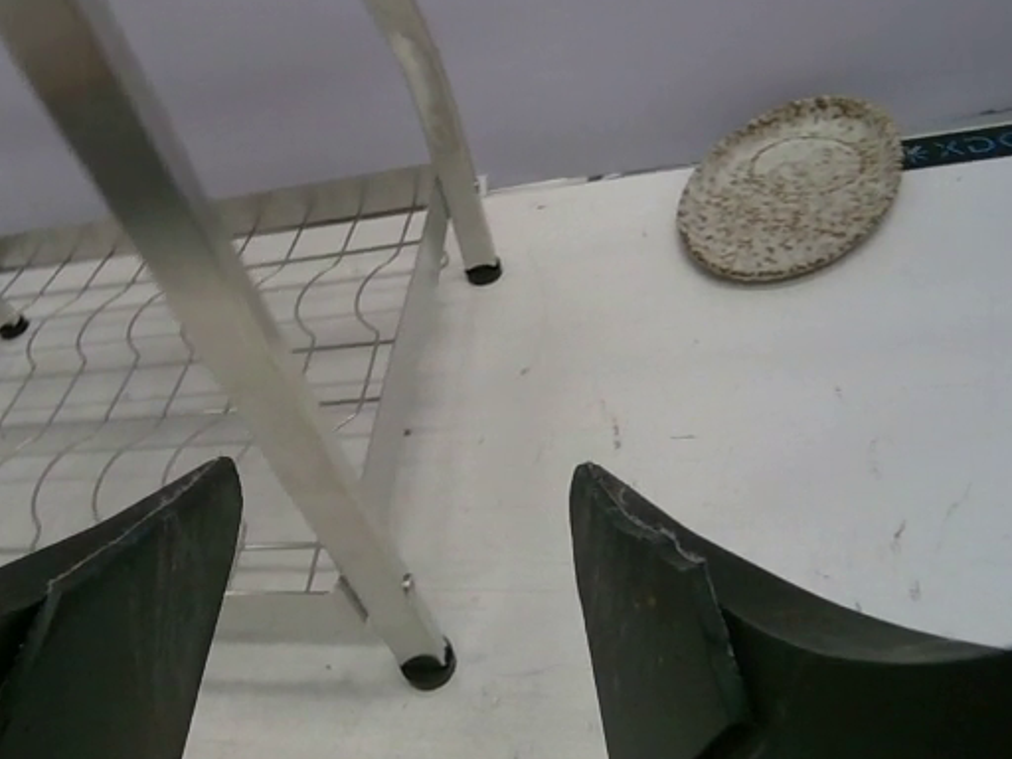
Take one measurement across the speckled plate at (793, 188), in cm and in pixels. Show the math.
Actual size ≈ 14.6 cm
Edges: (687, 244), (897, 139)
Size in the image = √((897 − 687)² + (244 − 139)²) = 235 px
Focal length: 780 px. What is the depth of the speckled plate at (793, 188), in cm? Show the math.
Distance = focal length × actual size / size in the image = 780 × 14.6 / 235 = 48.5 cm
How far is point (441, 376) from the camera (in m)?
0.448
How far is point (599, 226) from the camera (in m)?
0.505
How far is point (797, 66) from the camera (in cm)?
50.6
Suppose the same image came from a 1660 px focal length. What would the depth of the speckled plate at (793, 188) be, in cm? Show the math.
Distance = focal length × actual size / size in the image = 1660 × 14.6 / 235 = 103.1 cm
